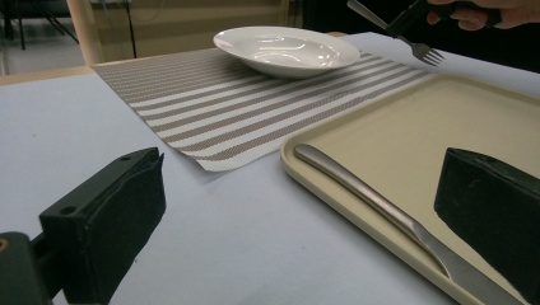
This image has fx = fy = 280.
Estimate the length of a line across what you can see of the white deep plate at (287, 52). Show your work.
Real size ~ 18.8 cm
Edge pixels: (217, 46), (356, 59)
Size in pixels = sqrt((356 - 217)**2 + (59 - 46)**2) = 140 px
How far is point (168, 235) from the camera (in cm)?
16.1
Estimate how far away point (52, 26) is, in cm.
286.0
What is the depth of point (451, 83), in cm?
42.1
